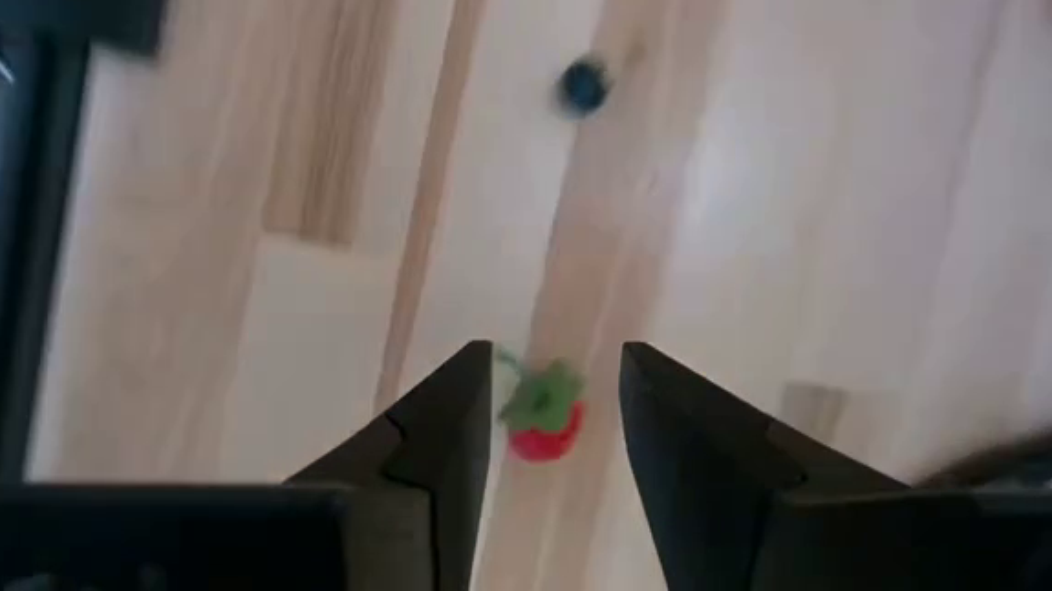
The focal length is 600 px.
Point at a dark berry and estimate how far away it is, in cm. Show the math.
Position in the image: (582, 86)
Endpoints: (562, 108), (605, 66)
Apparent span = sqrt((605 - 562)^2 + (108 - 66)^2) = 60 px
Actual span ≈ 1.9 cm
Distance = focal length * actual span / apparent span = 600 * 1.9 / 60 = 19.0 cm
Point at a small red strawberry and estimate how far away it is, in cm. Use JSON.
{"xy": [544, 418], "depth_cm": 18.1}
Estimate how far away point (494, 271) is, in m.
0.189
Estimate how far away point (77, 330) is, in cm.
18.0
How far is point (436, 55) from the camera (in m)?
0.182
